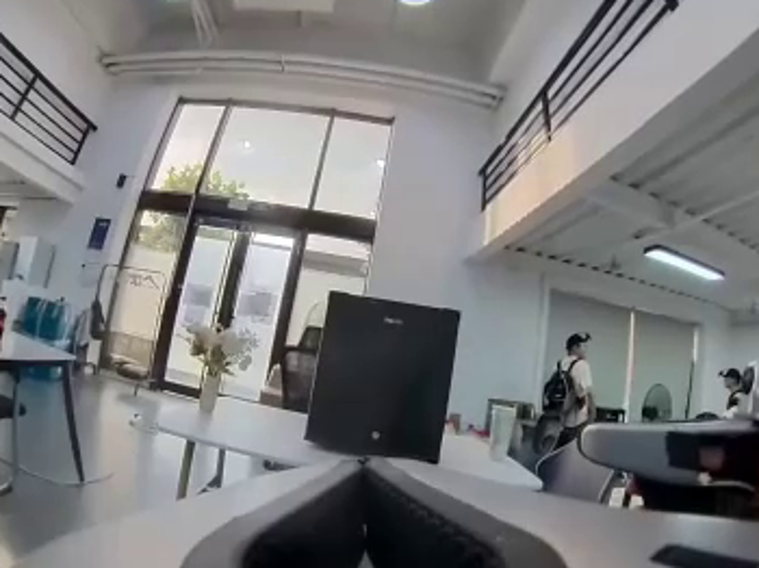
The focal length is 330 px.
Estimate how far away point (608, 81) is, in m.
1.651
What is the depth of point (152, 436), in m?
2.460
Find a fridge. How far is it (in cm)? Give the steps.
Pixel: (382, 378)
Edge pixels: (318, 369), (449, 389)
Size in pixels = sqrt((449 - 318)**2 + (389 - 369)**2) = 133 px
Actual size ~ 40.0 cm
Depth = focal length * actual size / size in pixels = 330 * 40.0 / 133 = 99.2 cm
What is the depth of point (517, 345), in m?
3.959
